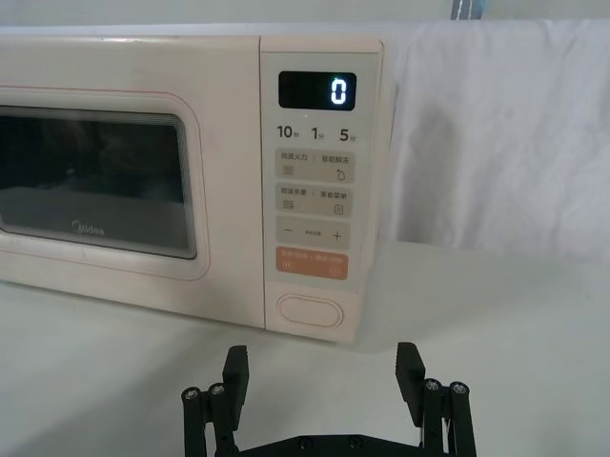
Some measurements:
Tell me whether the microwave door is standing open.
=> No, it's closed.
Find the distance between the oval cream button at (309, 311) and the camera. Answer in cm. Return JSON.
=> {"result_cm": 31.9}
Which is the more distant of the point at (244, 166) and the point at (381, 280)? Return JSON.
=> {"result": "point at (381, 280)"}
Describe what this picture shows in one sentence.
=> A cream-coloured Midea microwave with a lit digital display sits on a white surface in front of a white cloth, with a black gripper's two fingers at the bottom edge.
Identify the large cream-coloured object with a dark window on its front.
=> It is a Midea microwave oven.
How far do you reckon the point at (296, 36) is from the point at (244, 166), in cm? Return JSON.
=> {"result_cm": 9.6}
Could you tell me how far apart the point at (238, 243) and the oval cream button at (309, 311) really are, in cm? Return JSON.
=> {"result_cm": 8.3}
